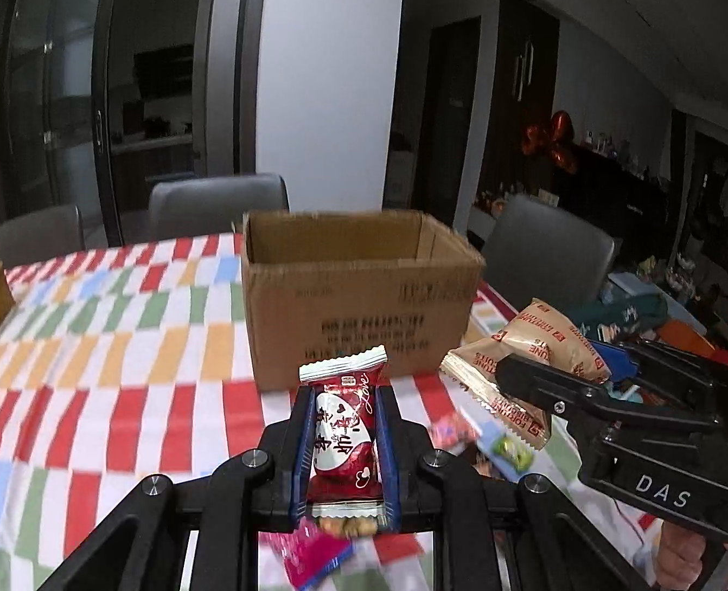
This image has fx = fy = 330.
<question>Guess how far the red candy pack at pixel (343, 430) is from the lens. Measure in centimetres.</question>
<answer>~10.2 centimetres</answer>
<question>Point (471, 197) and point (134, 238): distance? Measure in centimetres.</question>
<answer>~288.1 centimetres</answer>
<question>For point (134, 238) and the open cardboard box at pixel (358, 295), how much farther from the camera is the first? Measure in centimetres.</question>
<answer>~206.4 centimetres</answer>
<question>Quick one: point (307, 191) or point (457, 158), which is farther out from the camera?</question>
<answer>Point (457, 158)</answer>
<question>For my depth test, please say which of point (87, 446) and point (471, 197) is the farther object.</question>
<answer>Point (471, 197)</answer>
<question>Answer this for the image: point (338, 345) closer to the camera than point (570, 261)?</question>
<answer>Yes</answer>
